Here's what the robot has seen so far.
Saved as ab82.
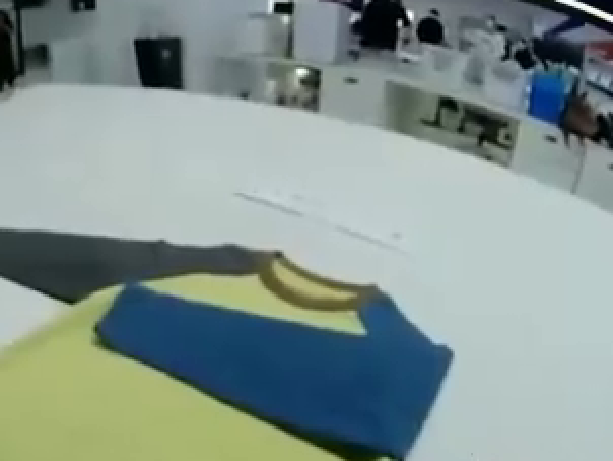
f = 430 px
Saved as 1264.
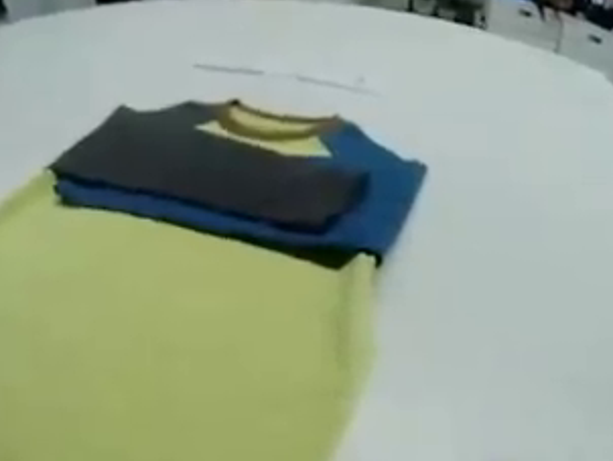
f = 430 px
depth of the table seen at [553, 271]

0.30 meters

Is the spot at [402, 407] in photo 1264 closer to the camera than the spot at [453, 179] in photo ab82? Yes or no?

Yes

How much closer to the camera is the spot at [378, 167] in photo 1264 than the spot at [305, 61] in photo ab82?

2.15 meters

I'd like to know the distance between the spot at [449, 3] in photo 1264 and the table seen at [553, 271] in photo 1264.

4.35 meters

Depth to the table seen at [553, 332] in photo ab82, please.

0.45 meters

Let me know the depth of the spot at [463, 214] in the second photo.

0.35 meters

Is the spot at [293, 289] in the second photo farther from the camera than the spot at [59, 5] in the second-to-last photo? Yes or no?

No

